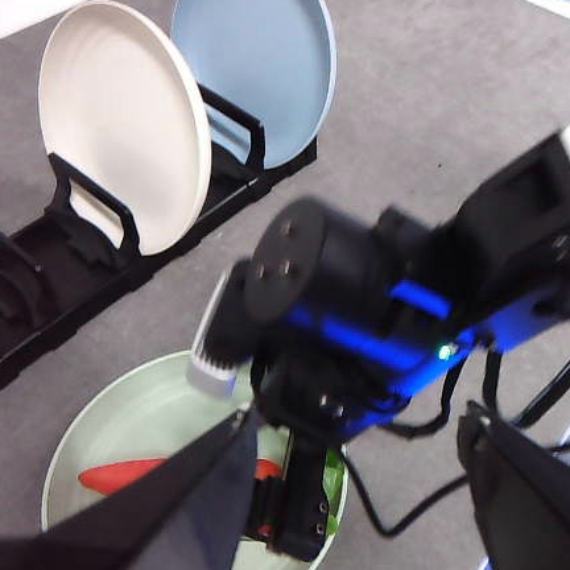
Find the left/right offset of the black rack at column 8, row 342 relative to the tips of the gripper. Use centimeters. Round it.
Left: 28 centimeters

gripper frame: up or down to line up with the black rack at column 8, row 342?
Down

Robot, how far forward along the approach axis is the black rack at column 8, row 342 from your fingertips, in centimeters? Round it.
About 32 centimeters

